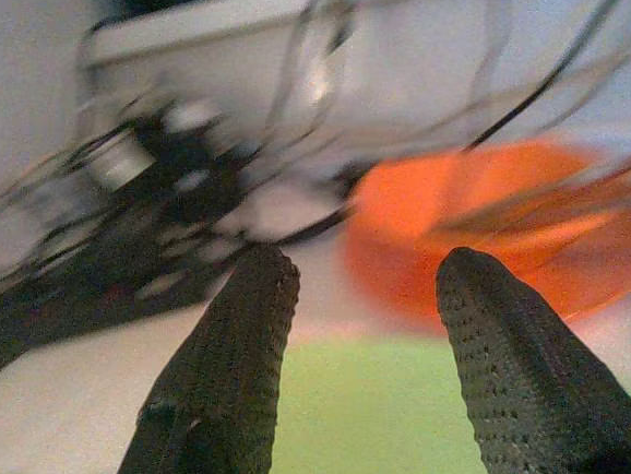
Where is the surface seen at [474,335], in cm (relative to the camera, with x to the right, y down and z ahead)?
(2.9, 1.8, 8.1)

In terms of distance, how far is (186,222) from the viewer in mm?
487

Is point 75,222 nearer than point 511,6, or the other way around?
point 511,6

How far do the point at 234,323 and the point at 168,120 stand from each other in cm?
49.5

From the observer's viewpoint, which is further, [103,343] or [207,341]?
[103,343]

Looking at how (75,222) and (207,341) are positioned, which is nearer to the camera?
(207,341)

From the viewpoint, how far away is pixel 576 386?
0.194ft

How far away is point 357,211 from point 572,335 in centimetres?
26.2

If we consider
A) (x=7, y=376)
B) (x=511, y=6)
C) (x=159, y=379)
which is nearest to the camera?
(x=159, y=379)

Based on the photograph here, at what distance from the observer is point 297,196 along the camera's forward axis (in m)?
0.537

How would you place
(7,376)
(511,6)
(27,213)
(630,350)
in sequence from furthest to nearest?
(27,213)
(511,6)
(7,376)
(630,350)

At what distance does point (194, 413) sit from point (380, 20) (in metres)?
0.491

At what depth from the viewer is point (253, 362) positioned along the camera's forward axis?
0.067m

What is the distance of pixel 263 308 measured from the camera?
7.7 cm

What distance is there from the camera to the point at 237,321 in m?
0.073

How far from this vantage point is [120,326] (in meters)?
0.362

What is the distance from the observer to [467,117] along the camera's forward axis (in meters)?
0.476

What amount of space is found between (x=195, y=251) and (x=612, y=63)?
0.426m

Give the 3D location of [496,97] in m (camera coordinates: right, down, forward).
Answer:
(0.190, -0.146, 0.460)

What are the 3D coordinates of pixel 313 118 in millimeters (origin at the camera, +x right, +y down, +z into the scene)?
(-2, -145, 546)

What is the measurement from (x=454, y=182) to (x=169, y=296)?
0.256 m

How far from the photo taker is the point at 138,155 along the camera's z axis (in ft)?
1.642

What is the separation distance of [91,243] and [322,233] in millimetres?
202
